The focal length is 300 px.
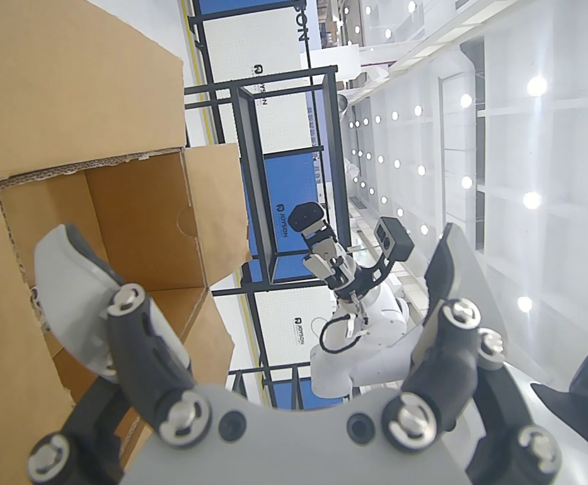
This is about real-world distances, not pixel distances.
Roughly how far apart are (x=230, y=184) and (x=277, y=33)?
3000 millimetres

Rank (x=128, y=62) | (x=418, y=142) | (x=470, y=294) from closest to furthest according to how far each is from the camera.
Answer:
(x=470, y=294), (x=128, y=62), (x=418, y=142)

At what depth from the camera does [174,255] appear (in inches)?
19.13

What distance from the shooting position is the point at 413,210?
6.673 meters

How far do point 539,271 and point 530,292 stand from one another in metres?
0.357

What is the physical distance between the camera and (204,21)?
8.959 feet

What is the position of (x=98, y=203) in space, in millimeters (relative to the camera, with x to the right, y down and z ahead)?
(-299, -59, 452)

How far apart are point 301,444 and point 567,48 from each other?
16.665 feet

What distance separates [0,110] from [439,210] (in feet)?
21.227

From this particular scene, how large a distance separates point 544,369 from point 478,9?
5.183 metres

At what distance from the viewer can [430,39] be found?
15.140ft

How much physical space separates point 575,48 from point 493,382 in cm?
498.6

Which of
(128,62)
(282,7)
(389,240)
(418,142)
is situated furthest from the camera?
(418,142)

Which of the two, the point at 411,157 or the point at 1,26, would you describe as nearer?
the point at 1,26

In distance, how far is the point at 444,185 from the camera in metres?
5.598

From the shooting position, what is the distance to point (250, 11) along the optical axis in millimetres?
2695

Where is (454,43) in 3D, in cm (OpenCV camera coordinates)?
(275.9, -340.8, 474.1)

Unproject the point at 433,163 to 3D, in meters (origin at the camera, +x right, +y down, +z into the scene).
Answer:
(2.770, -1.557, 5.814)

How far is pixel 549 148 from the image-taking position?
3646mm

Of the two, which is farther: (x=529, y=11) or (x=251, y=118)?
(x=529, y=11)

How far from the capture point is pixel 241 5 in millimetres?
2676

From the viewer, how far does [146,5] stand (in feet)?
6.165

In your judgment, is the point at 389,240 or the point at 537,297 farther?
the point at 537,297
